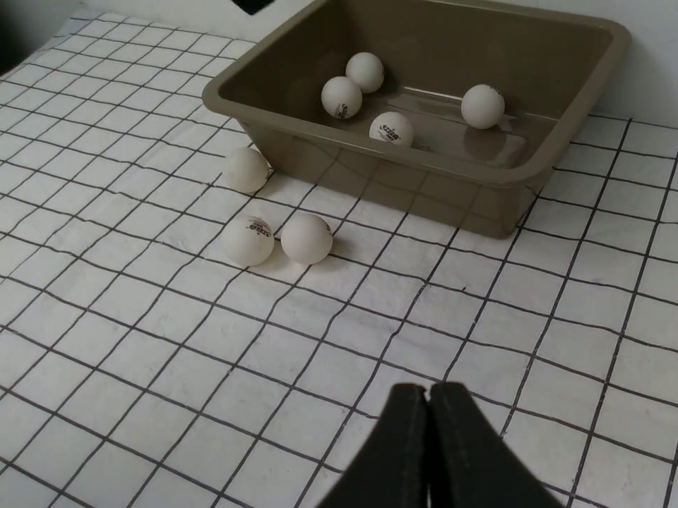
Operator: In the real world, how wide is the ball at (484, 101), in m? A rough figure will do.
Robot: 0.04
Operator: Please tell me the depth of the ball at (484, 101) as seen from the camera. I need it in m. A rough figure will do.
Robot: 0.60
